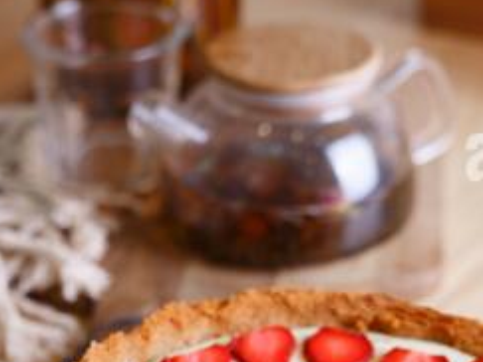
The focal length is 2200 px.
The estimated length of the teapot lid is 0.3 feet.
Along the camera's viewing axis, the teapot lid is 3.9 feet out.
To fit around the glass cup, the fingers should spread 0.3 feet.
